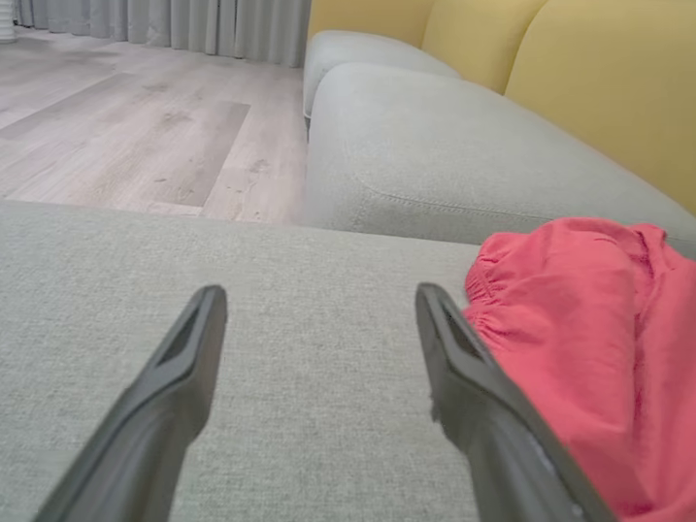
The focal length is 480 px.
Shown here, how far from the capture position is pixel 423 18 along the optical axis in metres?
2.540

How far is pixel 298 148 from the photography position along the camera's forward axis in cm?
175.7

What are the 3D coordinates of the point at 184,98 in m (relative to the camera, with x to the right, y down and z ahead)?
(-0.740, -0.739, 2.109)

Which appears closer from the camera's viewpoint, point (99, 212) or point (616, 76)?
point (99, 212)

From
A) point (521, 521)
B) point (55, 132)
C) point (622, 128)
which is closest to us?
point (521, 521)

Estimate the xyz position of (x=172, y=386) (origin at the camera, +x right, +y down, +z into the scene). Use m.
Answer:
(-0.028, 0.020, 0.074)

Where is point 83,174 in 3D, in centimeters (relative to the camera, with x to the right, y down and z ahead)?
(-72.5, -24.0, 125.6)

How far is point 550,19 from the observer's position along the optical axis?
1355 mm

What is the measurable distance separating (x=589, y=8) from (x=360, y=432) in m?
1.357

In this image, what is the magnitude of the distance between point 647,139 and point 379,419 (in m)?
0.939

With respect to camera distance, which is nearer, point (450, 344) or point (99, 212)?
point (450, 344)

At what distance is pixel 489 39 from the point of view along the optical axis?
167.8 centimetres

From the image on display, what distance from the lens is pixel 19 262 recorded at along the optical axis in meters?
0.279

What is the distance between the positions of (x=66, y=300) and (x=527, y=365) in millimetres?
238

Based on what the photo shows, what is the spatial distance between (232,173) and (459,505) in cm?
137.1

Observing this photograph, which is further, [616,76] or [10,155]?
[10,155]

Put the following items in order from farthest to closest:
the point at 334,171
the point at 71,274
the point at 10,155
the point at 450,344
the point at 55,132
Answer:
1. the point at 55,132
2. the point at 10,155
3. the point at 334,171
4. the point at 71,274
5. the point at 450,344

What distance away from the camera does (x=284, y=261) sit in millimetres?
331

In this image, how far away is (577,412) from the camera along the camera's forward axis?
18.3 cm

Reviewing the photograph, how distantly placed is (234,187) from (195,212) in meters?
0.201

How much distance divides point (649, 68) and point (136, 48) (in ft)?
10.007

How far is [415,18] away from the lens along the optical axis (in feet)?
8.358

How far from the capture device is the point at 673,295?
10.81 inches
